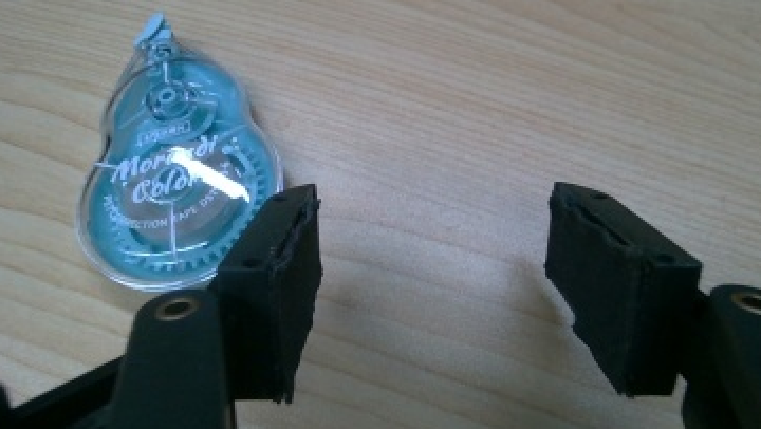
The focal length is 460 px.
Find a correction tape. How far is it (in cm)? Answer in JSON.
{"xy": [184, 178], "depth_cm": 11.4}
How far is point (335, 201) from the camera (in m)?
0.128
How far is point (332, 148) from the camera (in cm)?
13.7
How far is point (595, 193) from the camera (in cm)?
8.8
